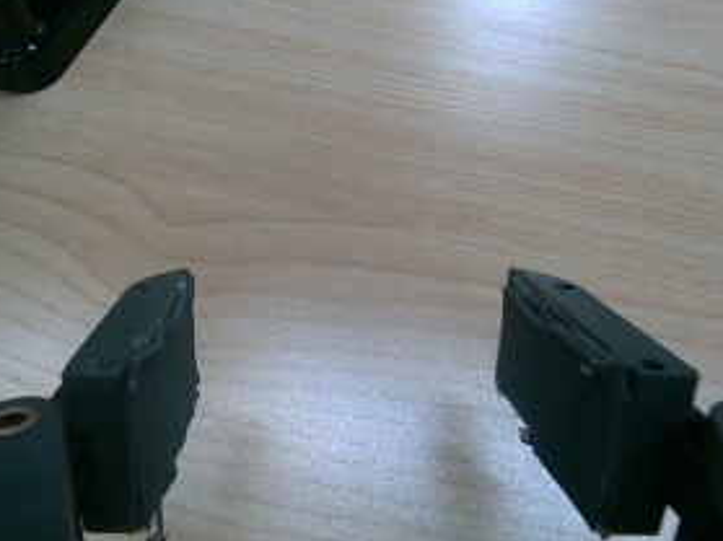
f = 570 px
Could you check which is nearer to the camera, the spot at (138, 166) or the spot at (242, 524)? Tell me briefly. It looks like the spot at (242, 524) is nearer.
Which sits closer to the camera, the spot at (672, 288) or the spot at (340, 34), in this frame? Tell me briefly. The spot at (672, 288) is the nearer one.
Need to know the nearer one: the spot at (327, 291) or the spot at (400, 135). Tell me briefly. Going with the spot at (327, 291).
What's the distance between the spot at (672, 288) and the spot at (400, 135)? Tell me briefly. I'd say 3.4 in.
